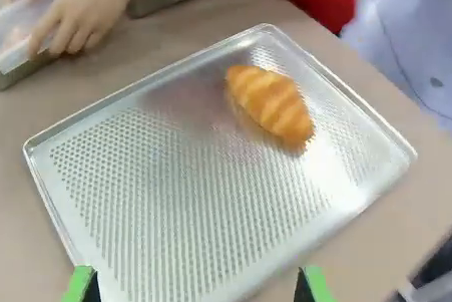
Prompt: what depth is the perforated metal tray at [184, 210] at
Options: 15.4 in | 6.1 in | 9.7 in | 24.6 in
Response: 15.4 in

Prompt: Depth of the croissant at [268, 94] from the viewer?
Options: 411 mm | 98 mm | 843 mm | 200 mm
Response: 411 mm

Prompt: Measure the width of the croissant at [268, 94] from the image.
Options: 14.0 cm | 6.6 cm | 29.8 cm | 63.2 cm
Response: 6.6 cm

